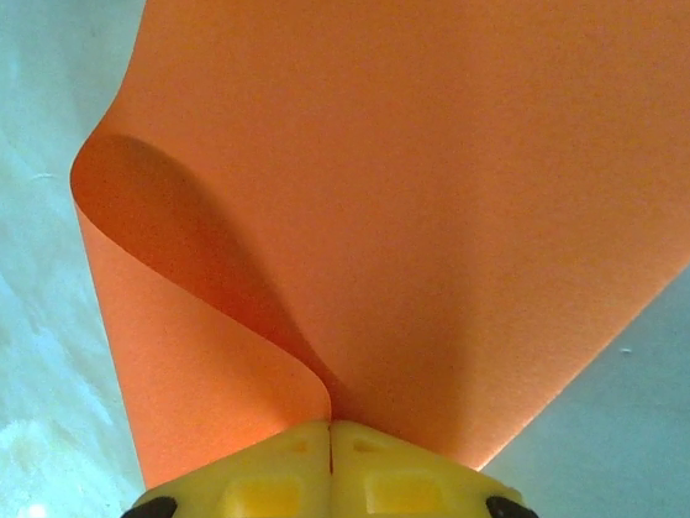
Question: Camera distance of the paper @ (425, 171)?
Answer: about 7.3 centimetres

Question: how about the surface at (209, 15), is it farther than 4 centimetres from the camera
Return a boolean.
Answer: true

Question: Would the surface at (462, 163) be farther from the viewpoint than the surface at (127, 497)? Return a boolean.
Answer: false

Question: Depth reading at the surface at (37, 430)?
Answer: about 14.9 centimetres

Question: Tell me the distance between the camera and the surface at (575, 375).
Answer: about 7.1 centimetres

Question: Would you say the surface at (440, 349) sits under 4 centimetres away from the camera? Return a boolean.
Answer: false

Question: How far off is the surface at (242, 79) from whoever took this picture?
Answer: about 8.2 centimetres

